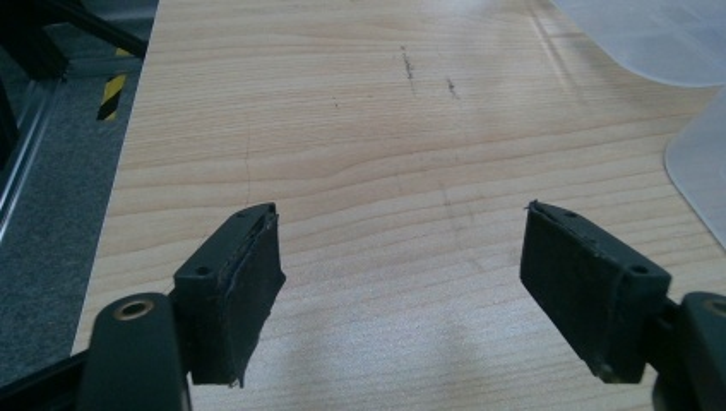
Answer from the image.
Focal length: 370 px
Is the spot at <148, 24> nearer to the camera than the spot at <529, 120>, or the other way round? The spot at <529, 120>
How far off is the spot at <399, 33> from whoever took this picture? 25.0 cm
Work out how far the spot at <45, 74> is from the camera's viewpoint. 118.3 cm
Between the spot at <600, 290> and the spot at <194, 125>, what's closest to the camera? The spot at <600, 290>
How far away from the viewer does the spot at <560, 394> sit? 13.2 cm
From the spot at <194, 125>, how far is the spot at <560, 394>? 21.0 cm
